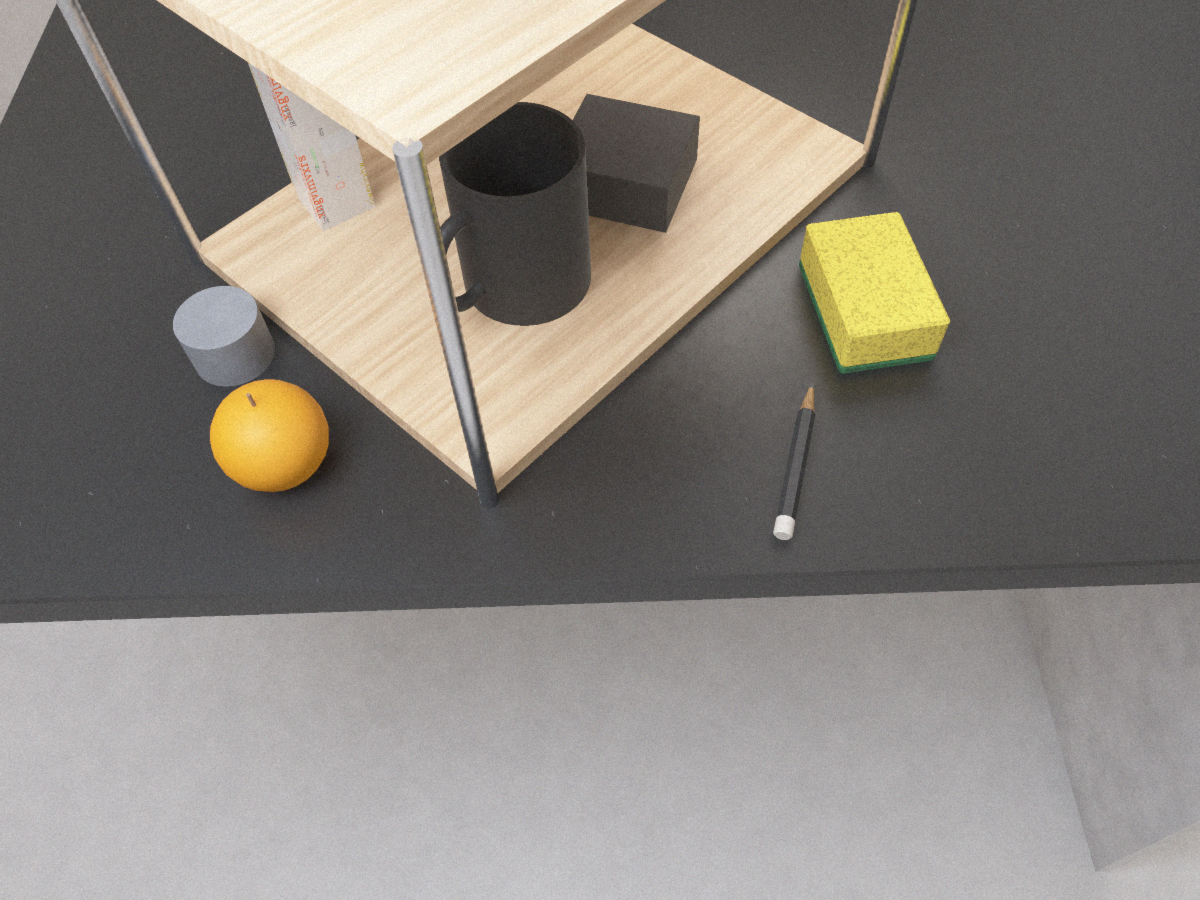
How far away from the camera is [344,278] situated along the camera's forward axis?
2.218 feet

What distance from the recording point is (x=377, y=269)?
68.0 cm

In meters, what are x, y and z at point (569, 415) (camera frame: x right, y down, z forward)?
(-0.019, -0.021, 0.609)

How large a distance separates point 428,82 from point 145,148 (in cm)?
31.4

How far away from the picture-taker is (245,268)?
683mm

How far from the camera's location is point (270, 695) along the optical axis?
1.457 meters

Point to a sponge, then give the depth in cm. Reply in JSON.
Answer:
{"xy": [872, 293], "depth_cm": 62.3}

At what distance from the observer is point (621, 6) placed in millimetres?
421

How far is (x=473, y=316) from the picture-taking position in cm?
65.5

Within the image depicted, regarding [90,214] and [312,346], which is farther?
[90,214]

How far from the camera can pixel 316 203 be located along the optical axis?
2.231 feet

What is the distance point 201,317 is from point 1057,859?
125.6cm

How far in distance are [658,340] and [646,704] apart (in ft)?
2.970

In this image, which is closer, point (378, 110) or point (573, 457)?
point (378, 110)

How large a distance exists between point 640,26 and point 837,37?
165 mm

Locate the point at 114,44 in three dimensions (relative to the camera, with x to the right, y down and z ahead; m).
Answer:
(-0.414, -0.346, 0.849)

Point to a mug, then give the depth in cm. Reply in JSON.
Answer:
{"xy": [523, 234], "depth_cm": 58.1}

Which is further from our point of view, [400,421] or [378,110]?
[400,421]

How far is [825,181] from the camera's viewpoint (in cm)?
71.6
